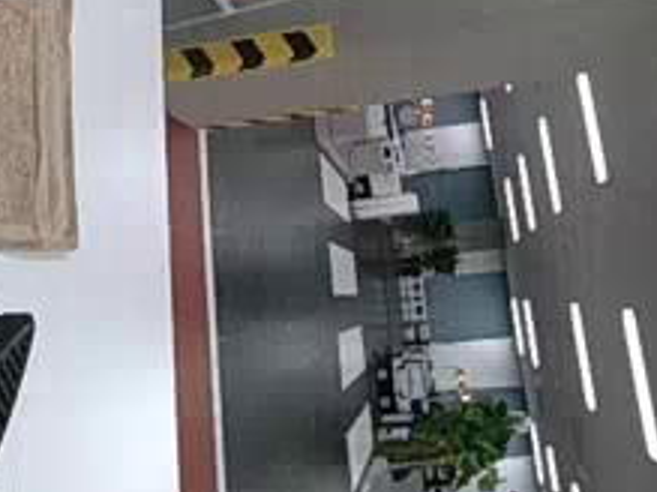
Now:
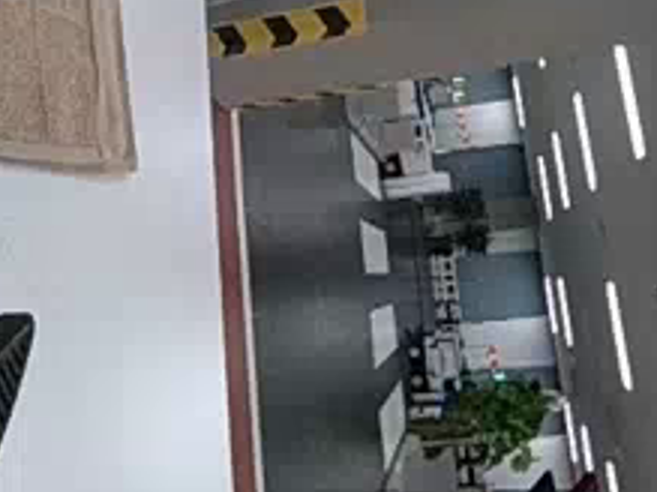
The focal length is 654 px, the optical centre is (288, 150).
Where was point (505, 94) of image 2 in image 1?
[473, 117]
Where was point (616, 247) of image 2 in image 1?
[580, 269]
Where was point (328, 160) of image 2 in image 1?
[296, 181]
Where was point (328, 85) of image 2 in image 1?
[295, 108]
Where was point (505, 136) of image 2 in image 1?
[473, 158]
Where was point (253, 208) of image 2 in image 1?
[219, 232]
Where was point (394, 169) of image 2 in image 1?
[363, 190]
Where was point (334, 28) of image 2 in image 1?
[301, 52]
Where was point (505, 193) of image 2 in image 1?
[473, 215]
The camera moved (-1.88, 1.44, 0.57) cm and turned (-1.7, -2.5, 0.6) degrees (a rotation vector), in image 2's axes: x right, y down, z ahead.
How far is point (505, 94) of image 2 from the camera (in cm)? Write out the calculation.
Same point in image 1: (473, 117)
Lens distortion: small
Without the rotation = (473, 117) rotated by (1.7, 2.5, -0.6) degrees = (504, 95)
Parallax in x = 504 - 505 = -1 px, too small to triangulate
Depth by eye ~ 1097.7 cm
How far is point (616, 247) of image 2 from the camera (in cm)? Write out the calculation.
Same point in image 1: (580, 269)
Lens distortion: small
Without the rotation = (580, 269) rotated by (1.7, 2.5, -0.6) degrees = (615, 248)
Parallax in x = 615 - 616 = -1 px, too small to triangulate
Depth by eye ~ 738.5 cm
